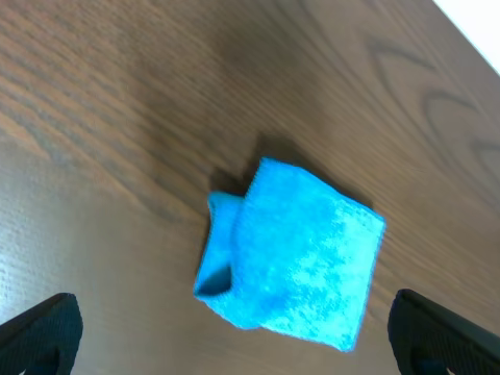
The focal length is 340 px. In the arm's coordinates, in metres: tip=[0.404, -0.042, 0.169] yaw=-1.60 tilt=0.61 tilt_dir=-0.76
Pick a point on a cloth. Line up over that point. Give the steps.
Cloth: at (286, 269)
Going straight down, the gripper lands at: (128, 227)
Gap right in the picture ≈ 0.120 m
Gap up in the picture ≈ -0.036 m
Picture right, in the arm's axes = (cos(yaw), sin(yaw)) = (cos(-1.60), sin(-1.60)) = (-0.029, -1.000)
Picture up, in the arm's axes = (-sin(yaw), cos(yaw)) = (1.000, -0.029)
Move = gap right × picture right + gap up × picture up = 0.120 × (-0.029, -1.000) + (-0.036) × (1.000, -0.029) = (-0.039, -0.119) m
New position = tip + move = (0.404, -0.042) + (-0.039, -0.119) = (0.365, -0.161) m
Distance to move = √((-0.039)² + (-0.119)²) = 0.125 m
Lined up to begin with (within 0.02 m)? 0.125 ≥ 0.02, so no
